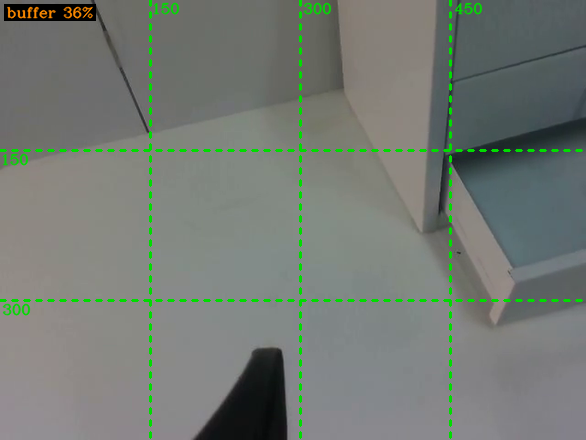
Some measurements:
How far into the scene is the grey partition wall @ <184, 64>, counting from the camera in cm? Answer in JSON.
{"estimate_cm": 66.7}
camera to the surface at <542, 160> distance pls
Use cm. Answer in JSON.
{"estimate_cm": 55.7}
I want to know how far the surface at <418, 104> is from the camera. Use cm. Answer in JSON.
{"estimate_cm": 46.3}
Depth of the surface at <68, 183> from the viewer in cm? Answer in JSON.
{"estimate_cm": 68.4}
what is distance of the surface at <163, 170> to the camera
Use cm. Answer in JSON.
{"estimate_cm": 67.9}
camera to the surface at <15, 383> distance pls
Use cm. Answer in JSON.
{"estimate_cm": 50.5}
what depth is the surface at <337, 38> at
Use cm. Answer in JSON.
{"estimate_cm": 68.3}
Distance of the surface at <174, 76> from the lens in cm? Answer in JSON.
{"estimate_cm": 67.6}
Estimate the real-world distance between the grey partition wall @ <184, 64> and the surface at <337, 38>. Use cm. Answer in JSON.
{"estimate_cm": 18.6}
